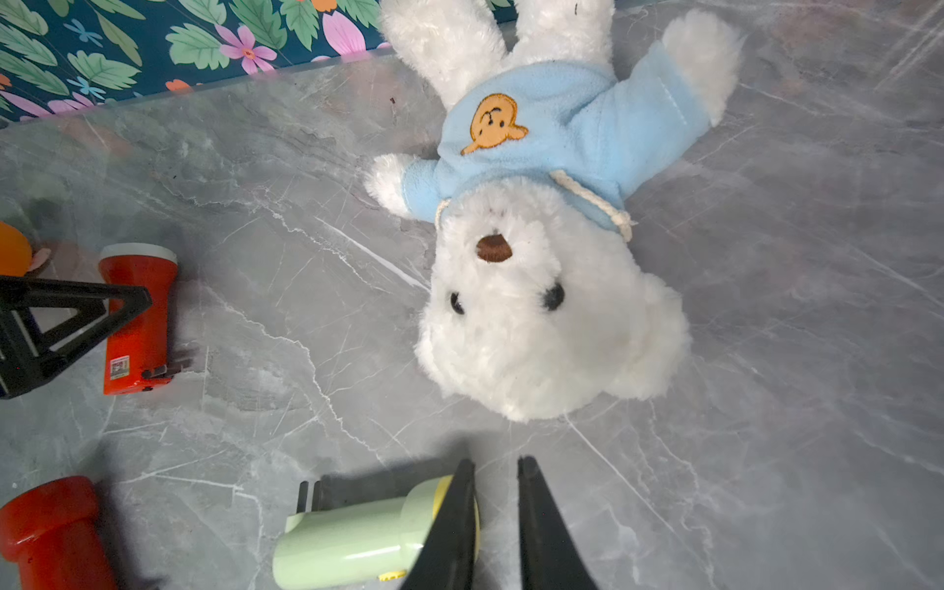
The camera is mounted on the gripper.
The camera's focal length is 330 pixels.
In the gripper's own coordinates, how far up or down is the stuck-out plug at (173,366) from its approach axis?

down: 100 millimeters

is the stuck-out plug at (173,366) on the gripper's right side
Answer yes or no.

no

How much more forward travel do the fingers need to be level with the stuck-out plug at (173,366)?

167 millimeters

